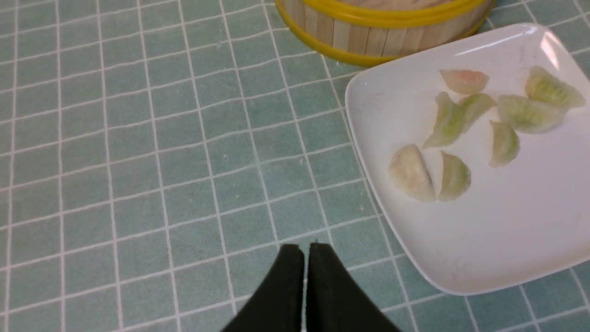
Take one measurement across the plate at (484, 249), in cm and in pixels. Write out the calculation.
True size ≈ 24.0 cm
Opposite edges: (450, 43), (524, 282)
Size in the image = √((524 - 450)² + (282 - 43)²) = 250 px
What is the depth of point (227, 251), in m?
0.375
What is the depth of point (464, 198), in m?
0.381
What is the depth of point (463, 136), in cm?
40.3
